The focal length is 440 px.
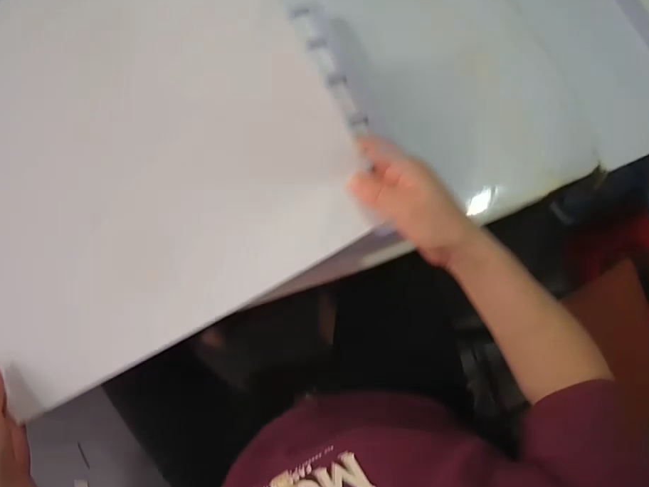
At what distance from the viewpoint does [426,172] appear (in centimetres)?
34.8

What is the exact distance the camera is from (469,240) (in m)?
0.348

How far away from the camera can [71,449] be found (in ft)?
3.647

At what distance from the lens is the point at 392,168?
1.151 feet

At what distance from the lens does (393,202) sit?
0.346 m
